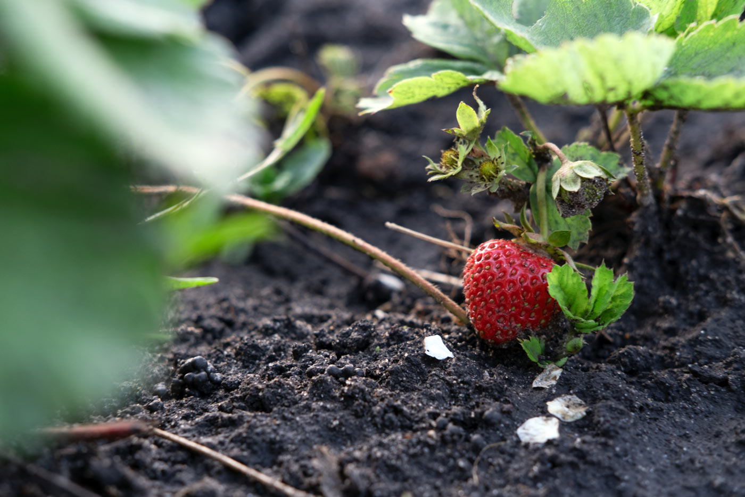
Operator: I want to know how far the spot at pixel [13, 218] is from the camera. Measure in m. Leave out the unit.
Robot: 0.146
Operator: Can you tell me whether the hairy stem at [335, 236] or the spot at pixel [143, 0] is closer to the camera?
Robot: spot at pixel [143, 0]
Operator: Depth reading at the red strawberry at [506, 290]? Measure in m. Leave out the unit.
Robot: 0.212
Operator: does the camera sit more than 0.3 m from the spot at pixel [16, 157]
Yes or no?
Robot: No
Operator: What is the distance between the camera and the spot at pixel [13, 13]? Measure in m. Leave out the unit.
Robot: 0.132
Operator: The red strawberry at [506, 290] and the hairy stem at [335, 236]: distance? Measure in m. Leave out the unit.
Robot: 0.062
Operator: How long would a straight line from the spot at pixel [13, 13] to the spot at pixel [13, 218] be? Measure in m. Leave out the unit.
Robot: 0.040
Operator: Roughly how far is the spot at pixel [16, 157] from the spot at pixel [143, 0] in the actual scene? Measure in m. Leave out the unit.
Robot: 0.043
